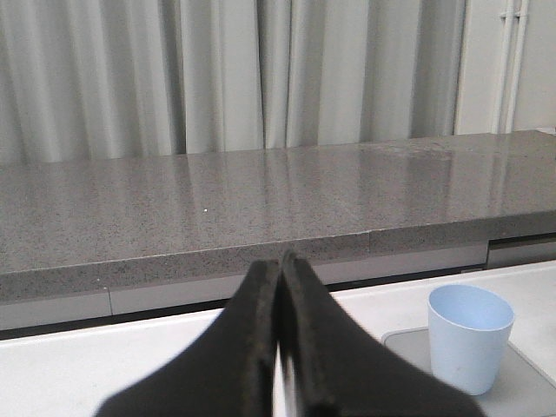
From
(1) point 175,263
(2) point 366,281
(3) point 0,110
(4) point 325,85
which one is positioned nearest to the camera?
(1) point 175,263

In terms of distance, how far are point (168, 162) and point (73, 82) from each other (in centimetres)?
30.8

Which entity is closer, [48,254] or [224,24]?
[48,254]

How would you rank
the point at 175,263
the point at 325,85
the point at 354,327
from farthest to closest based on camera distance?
1. the point at 325,85
2. the point at 175,263
3. the point at 354,327

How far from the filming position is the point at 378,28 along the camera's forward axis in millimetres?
1201

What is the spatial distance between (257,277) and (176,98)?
1083 mm

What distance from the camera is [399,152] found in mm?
1114

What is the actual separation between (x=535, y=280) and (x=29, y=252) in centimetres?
74.9

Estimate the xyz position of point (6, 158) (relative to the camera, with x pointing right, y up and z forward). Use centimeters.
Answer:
(-68.2, 7.7, 107.6)

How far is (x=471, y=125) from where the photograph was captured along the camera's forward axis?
4.346 feet

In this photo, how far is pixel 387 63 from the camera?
4.055ft

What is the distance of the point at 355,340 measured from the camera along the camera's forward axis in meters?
0.076

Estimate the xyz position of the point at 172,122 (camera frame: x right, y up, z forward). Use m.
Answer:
(-0.282, 0.176, 1.131)

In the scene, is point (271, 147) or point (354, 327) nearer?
point (354, 327)

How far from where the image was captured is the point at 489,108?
1.316 m

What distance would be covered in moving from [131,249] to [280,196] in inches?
11.58

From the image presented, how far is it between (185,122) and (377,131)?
22.47 inches

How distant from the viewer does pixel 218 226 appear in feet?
2.162

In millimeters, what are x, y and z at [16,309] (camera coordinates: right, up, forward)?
(-341, -157, 558)

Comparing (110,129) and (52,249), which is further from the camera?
(110,129)

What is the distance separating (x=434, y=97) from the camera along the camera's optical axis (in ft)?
4.231

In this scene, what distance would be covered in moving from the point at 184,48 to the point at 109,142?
310 millimetres

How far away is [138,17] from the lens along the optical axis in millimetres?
1045
